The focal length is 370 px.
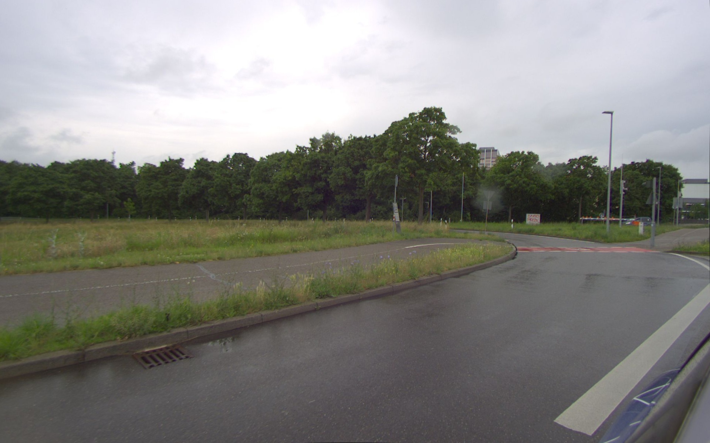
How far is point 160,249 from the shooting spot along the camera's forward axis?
34.1 feet

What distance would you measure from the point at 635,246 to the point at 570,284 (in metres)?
14.3

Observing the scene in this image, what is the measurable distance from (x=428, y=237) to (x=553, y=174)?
2458 inches

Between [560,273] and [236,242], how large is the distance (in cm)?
924

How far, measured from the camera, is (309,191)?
46.9 metres

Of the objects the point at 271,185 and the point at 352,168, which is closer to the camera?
the point at 352,168

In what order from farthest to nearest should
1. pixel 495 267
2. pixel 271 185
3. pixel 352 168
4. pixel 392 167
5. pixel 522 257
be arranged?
pixel 271 185 > pixel 352 168 > pixel 392 167 > pixel 522 257 > pixel 495 267

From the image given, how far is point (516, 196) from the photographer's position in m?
72.3

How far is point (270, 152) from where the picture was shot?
208 ft

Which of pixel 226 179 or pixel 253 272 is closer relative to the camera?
pixel 253 272

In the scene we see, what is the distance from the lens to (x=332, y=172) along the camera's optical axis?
40.9m

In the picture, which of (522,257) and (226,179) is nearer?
(522,257)

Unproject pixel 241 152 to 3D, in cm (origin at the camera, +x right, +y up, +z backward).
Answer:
(-2105, 1208, -7105)

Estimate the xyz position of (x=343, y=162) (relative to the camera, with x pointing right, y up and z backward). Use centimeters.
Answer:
(-80, 632, -4414)

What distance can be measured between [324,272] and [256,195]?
5396cm

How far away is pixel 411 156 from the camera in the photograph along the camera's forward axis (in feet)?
97.2

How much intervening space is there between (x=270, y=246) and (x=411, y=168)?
2023 cm

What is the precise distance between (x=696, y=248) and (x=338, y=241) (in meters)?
14.9

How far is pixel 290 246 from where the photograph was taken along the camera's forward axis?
37.6 ft

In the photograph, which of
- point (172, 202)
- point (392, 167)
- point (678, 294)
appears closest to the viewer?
point (678, 294)

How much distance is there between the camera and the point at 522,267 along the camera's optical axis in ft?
35.5

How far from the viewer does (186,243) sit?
1164cm

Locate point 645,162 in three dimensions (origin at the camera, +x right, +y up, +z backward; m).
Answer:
(57.51, 10.18, -71.47)
